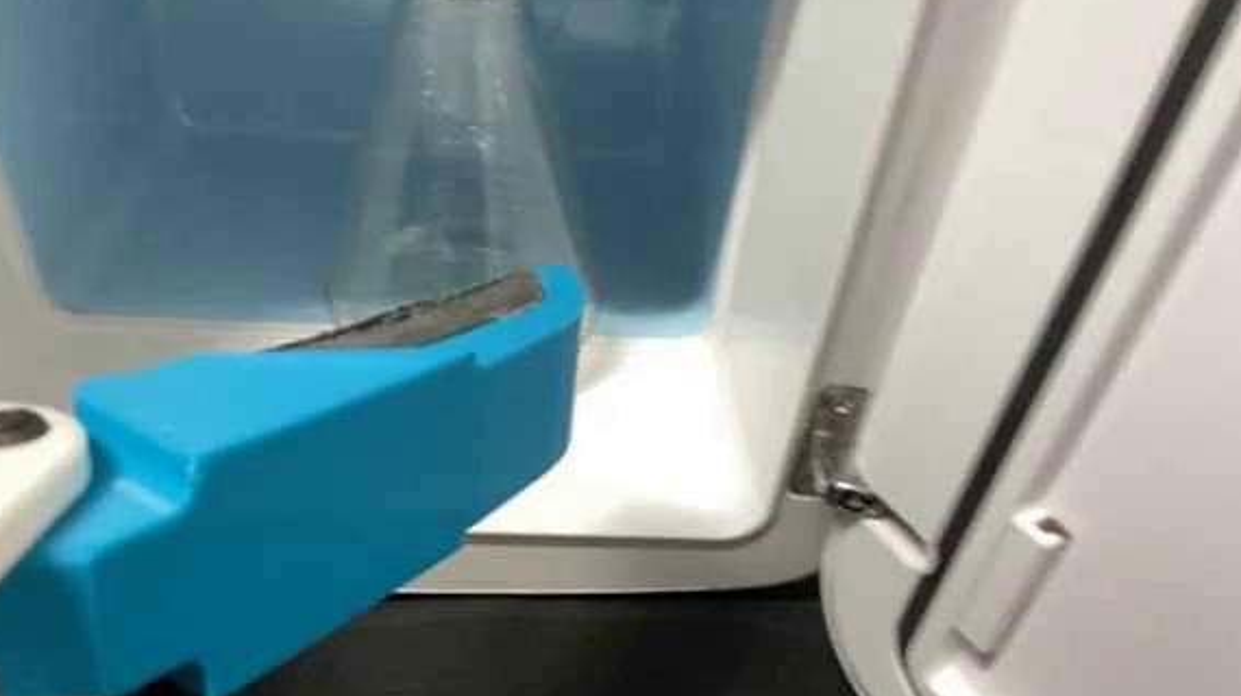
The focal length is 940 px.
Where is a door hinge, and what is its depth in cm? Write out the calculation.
Position in the image: (826, 475)
Edge pixels: (820, 389), (841, 513)
Size in pixels = sqrt((841 - 820)^2 + (513 - 389)^2) = 126 px
Real size ≈ 2.8 cm
Distance = focal length * real size / size in pixels = 940 * 2.8 / 126 = 20.9 cm
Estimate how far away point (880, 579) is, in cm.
21.2
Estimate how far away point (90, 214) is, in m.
0.303
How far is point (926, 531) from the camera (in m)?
0.195
